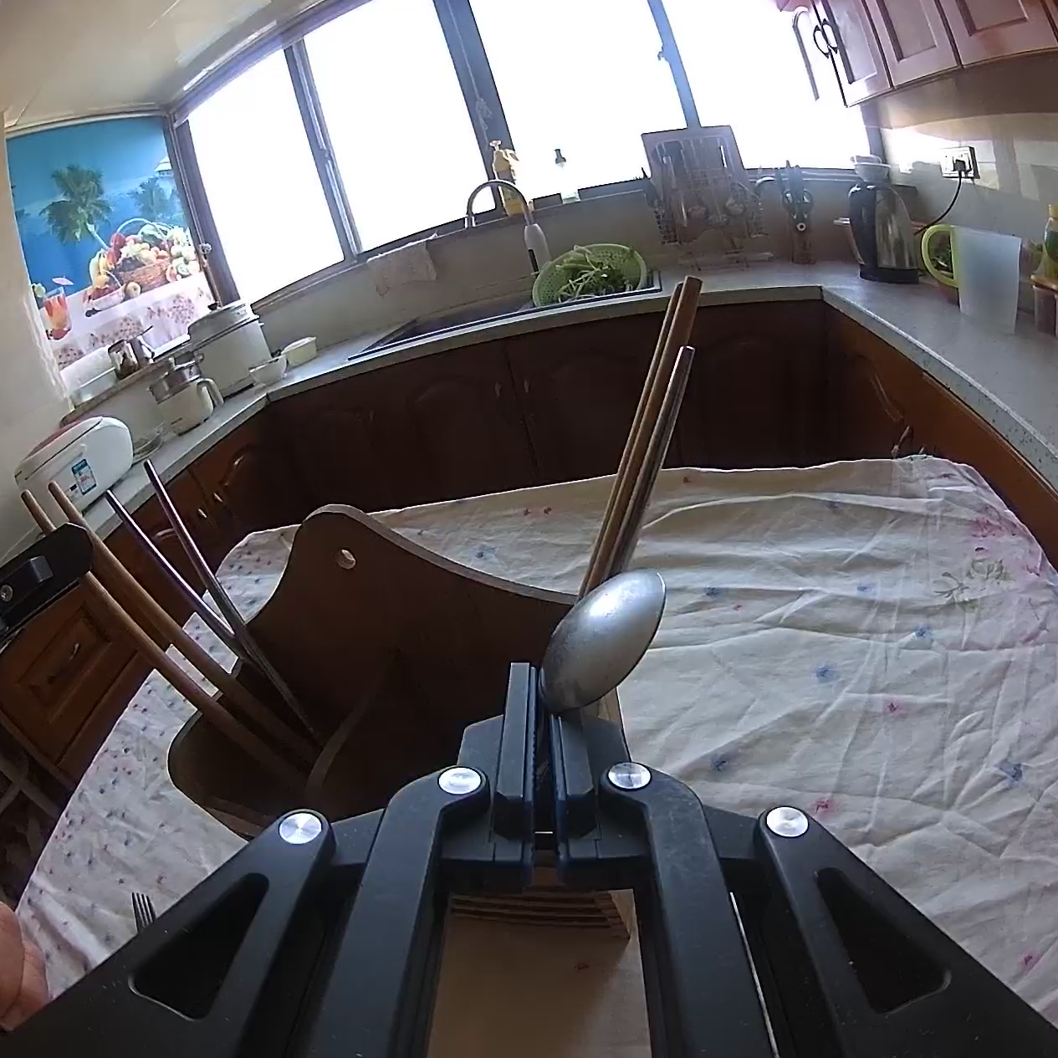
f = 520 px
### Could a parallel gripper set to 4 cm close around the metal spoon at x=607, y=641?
Yes

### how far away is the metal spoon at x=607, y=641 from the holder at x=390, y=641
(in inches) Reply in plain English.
The holder at x=390, y=641 and the metal spoon at x=607, y=641 sit about 3.4 in from each other.

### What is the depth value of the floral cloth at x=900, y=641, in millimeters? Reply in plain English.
From the viewpoint of this photo, the floral cloth at x=900, y=641 is 252 mm away.

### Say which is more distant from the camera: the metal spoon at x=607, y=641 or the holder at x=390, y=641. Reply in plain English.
For the metal spoon at x=607, y=641 versus the holder at x=390, y=641, the deeper object is the holder.

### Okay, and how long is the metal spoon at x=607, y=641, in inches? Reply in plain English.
The estimate for the length of the metal spoon at x=607, y=641 is 1.4 in.

